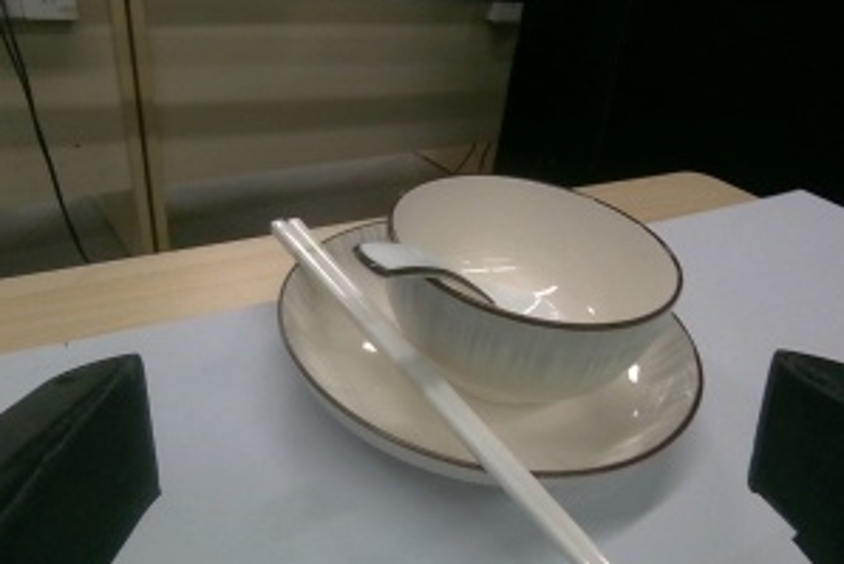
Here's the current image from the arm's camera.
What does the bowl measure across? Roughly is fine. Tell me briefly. 11 cm or so.
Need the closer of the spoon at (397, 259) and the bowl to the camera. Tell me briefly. the spoon
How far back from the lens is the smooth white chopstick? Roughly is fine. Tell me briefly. 22 cm.
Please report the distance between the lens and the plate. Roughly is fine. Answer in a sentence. The depth is 25 cm.
